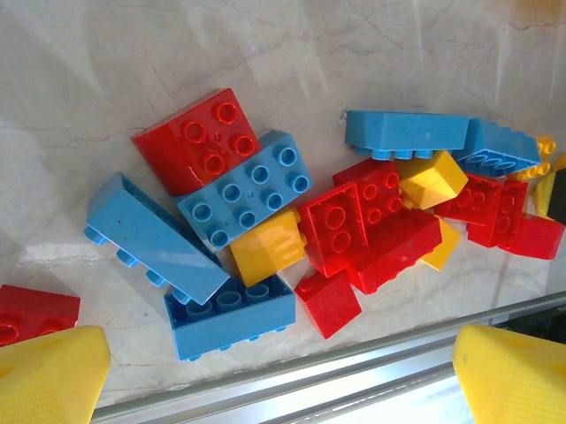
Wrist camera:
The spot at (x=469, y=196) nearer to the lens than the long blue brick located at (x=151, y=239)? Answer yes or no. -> No
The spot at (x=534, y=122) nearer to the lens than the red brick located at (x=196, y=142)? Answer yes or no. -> No
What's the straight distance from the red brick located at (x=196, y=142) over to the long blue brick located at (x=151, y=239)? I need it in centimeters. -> 4.4 centimeters
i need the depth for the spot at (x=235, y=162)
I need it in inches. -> 6.4 inches
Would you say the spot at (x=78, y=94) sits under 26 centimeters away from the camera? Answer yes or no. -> Yes
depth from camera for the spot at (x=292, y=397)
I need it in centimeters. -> 25.2 centimeters
